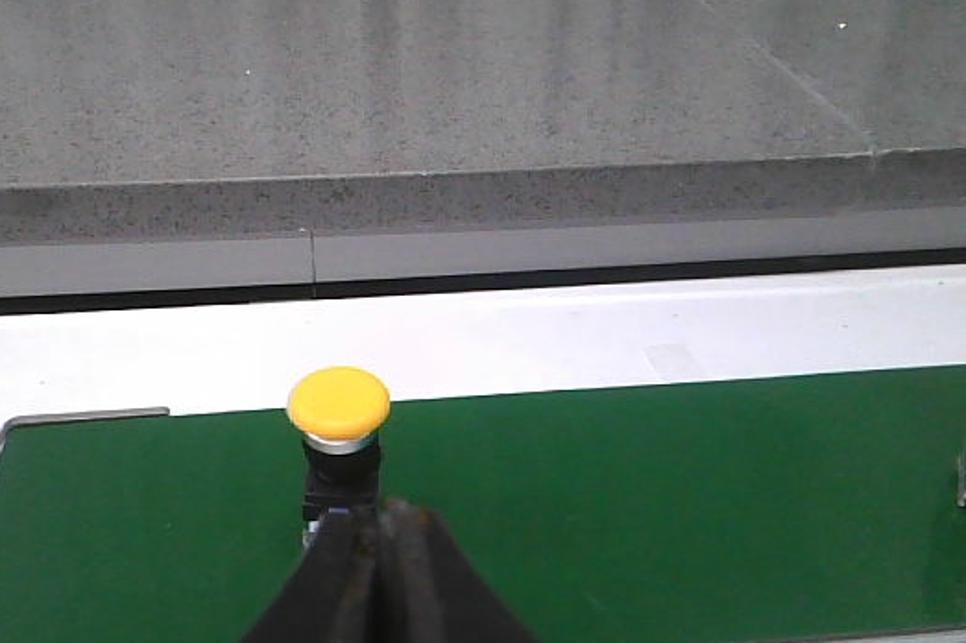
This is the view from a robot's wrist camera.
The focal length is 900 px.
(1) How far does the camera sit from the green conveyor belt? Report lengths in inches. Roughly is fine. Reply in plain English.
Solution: The camera is separated from the green conveyor belt by 15 inches.
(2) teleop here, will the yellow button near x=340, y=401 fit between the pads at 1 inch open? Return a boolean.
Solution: False
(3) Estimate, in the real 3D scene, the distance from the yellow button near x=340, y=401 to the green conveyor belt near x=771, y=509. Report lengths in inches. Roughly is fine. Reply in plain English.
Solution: The actual distance between the yellow button near x=340, y=401 and the green conveyor belt near x=771, y=509 is close to 7 inches.
